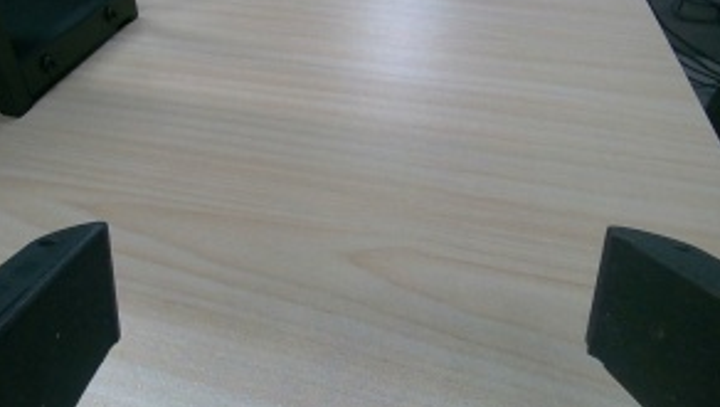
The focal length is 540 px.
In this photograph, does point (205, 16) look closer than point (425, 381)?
No

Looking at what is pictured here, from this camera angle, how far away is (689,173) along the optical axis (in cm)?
10.6

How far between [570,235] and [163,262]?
65 mm

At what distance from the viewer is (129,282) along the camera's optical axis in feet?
0.249

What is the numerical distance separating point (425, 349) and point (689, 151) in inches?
2.90

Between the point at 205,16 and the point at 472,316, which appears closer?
the point at 472,316

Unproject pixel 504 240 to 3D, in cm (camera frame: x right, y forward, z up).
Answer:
(2.3, 8.9, -0.6)

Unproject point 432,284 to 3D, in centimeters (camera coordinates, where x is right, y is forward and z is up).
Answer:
(1.0, 8.1, -1.2)

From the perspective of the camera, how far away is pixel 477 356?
0.239ft

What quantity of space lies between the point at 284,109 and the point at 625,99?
2.96 inches

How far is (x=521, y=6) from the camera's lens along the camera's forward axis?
0.162 m

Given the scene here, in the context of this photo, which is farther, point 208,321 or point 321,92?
point 321,92

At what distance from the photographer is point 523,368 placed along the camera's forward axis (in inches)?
2.83

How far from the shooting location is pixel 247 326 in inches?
2.86

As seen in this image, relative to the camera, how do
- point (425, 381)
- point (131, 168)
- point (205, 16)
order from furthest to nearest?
point (205, 16) → point (131, 168) → point (425, 381)

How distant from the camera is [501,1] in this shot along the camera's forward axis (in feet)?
0.539

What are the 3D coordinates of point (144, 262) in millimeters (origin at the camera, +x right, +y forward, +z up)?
(-33, 79, -9)

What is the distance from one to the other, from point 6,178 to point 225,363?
2.28 inches

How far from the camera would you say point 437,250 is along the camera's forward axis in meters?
0.087

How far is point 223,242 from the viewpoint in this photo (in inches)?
3.29

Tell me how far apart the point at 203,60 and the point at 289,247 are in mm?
66

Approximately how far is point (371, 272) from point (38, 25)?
10.9 cm

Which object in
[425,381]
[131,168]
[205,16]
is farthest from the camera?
[205,16]
